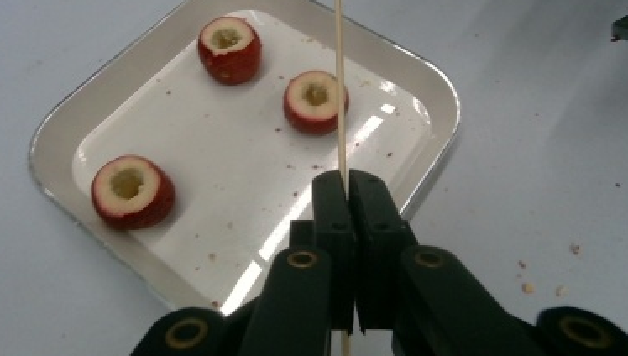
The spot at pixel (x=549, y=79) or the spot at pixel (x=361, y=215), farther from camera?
The spot at pixel (x=549, y=79), I'd say.

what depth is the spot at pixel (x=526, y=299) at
Looks like 14.7 cm.

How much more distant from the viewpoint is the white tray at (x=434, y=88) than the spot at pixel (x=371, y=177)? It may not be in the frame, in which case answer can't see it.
Approximately 7.7 cm.

